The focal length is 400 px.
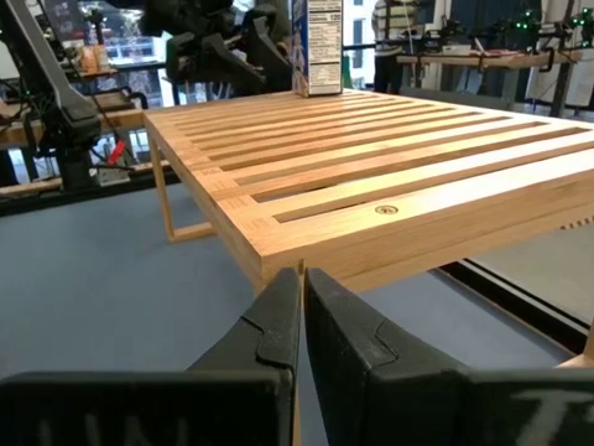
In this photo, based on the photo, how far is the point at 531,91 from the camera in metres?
3.760

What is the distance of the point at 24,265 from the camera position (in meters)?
0.505

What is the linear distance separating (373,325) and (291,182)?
0.113 metres

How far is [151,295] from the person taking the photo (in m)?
0.427

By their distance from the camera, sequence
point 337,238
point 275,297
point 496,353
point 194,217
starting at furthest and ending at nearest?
point 194,217 > point 496,353 > point 337,238 > point 275,297

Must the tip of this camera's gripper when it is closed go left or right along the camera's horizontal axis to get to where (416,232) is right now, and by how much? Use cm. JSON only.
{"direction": "right", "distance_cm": 3.9}

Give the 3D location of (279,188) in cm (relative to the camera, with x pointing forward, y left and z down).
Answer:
(17.3, 0.8, -1.5)

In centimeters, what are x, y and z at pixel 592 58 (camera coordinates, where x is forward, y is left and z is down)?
(364.7, -256.2, -142.8)

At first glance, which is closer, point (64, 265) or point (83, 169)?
point (64, 265)

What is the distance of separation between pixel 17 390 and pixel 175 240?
21.14 inches

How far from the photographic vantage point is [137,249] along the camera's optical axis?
531 mm

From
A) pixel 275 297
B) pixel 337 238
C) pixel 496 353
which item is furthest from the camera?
pixel 496 353

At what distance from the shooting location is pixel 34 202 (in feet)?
2.308

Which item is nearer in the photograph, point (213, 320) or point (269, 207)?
point (269, 207)

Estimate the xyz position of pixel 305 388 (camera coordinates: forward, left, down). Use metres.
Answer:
(0.279, -0.005, 0.115)

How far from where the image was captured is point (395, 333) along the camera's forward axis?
0.231ft

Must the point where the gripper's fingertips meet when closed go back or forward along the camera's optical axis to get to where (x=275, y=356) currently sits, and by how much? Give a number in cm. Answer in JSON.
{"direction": "back", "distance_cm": 4.8}

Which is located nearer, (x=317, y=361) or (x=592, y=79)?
(x=317, y=361)

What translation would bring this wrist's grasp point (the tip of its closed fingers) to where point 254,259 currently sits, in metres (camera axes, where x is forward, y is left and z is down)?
(0.017, 0.016, -0.007)

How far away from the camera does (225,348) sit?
64mm

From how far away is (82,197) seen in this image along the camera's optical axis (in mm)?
731

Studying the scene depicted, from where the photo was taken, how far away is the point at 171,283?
45.0 centimetres

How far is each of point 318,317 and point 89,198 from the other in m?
0.767

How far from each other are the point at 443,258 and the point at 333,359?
3.62 inches

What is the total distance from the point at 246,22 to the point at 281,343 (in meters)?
0.510

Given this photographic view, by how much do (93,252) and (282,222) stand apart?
0.474m

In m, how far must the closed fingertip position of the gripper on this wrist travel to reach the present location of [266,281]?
0.020
